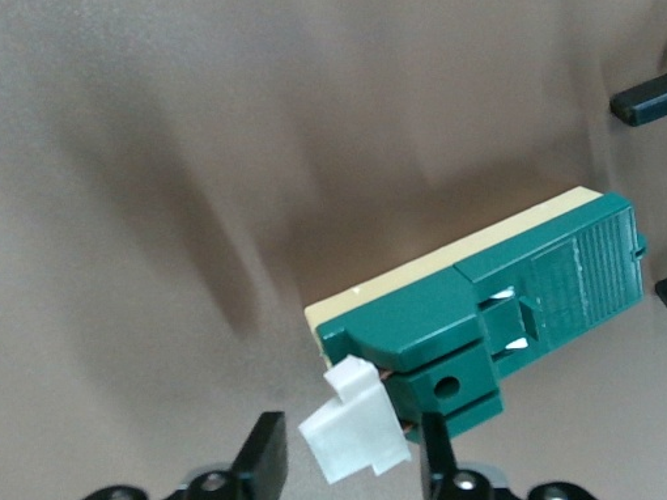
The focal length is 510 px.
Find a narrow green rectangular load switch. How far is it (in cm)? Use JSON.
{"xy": [462, 317], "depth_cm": 15.2}
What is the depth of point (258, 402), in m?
0.186
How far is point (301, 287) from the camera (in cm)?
17.6
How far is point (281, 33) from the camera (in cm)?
14.8
